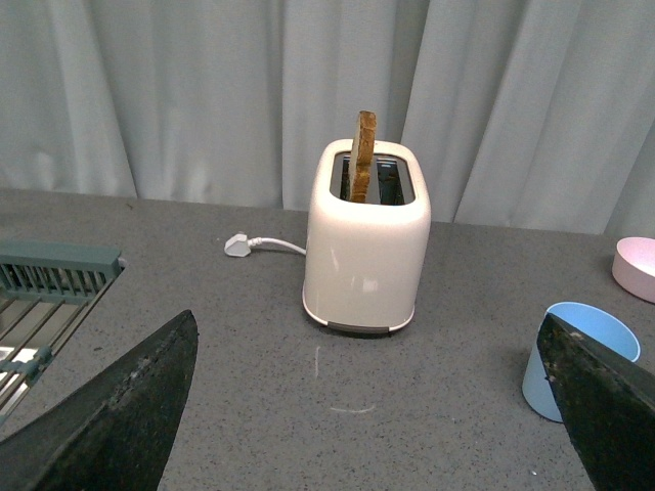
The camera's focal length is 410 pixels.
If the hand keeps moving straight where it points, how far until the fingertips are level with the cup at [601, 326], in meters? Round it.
0.23 m
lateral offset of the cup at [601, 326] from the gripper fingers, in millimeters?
260 mm to the right
